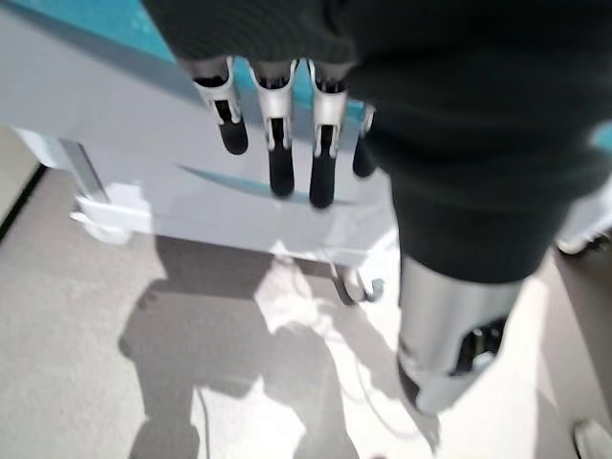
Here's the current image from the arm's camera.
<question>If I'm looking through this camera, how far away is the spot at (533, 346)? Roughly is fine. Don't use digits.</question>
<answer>Seventy-six centimetres</answer>
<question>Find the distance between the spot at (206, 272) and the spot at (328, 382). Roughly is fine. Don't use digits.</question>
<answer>Thirty-four centimetres</answer>
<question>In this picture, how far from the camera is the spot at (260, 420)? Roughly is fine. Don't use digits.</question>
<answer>Fifty-two centimetres</answer>
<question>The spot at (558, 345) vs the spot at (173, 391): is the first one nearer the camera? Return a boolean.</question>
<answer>False</answer>
